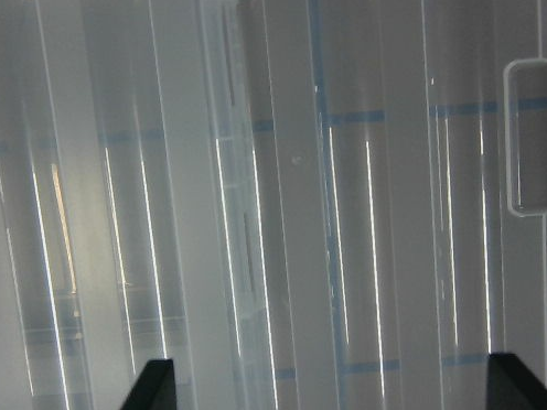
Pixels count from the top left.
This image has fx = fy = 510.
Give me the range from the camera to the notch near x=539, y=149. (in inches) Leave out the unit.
18.1
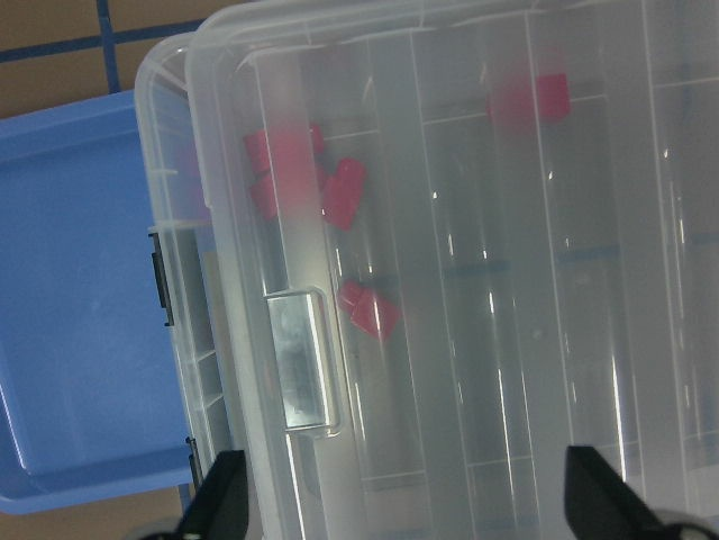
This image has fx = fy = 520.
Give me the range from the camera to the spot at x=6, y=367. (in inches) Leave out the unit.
18.5
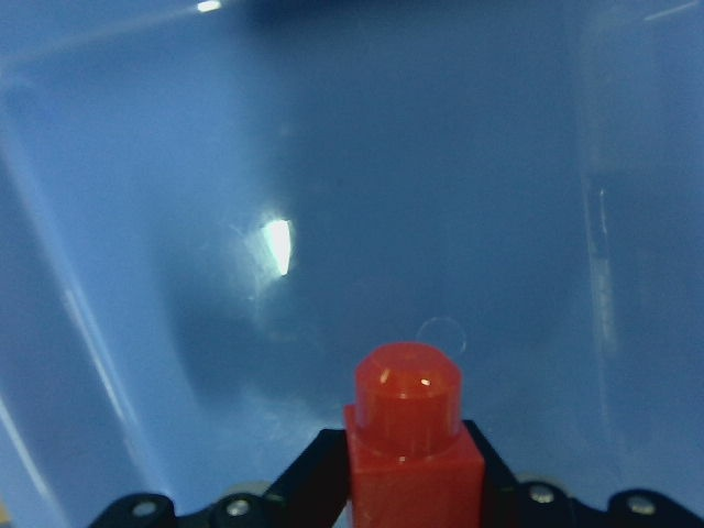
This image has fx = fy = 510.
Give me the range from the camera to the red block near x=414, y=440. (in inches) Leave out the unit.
4.5
